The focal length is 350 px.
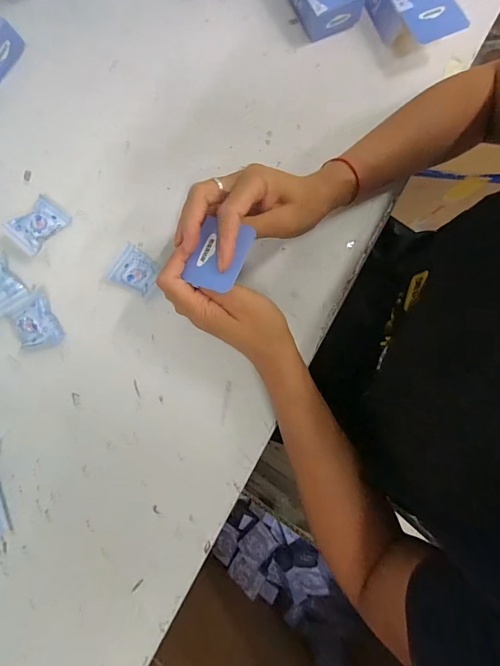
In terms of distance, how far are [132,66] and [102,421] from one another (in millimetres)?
414

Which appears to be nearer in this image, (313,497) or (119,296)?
(313,497)

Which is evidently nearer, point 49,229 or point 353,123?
point 49,229

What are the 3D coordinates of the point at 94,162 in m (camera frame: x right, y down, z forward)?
(-0.182, -0.199, 0.363)

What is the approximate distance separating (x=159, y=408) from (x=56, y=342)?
0.407 feet

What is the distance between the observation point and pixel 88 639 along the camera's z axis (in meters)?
0.33

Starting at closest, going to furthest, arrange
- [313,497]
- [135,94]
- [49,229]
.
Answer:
[313,497] < [49,229] < [135,94]

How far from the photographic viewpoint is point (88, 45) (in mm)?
370

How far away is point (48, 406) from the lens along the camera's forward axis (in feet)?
1.12

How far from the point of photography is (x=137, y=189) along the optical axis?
0.37 m

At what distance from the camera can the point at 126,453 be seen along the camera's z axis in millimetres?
348

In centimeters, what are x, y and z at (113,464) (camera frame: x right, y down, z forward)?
(-13.5, 12.1, 34.5)

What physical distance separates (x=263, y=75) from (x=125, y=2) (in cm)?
20.8

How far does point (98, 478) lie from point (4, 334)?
0.17 meters

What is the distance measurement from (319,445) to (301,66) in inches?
16.33

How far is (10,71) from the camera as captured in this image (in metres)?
0.36

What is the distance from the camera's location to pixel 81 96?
1.210 ft

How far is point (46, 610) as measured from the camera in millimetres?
335

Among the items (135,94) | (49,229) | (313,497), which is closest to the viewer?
(313,497)

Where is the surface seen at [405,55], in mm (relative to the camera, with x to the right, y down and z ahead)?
(181, -335, 397)

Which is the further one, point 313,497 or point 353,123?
point 353,123

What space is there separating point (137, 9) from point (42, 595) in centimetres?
64.9

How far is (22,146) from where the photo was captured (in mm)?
357
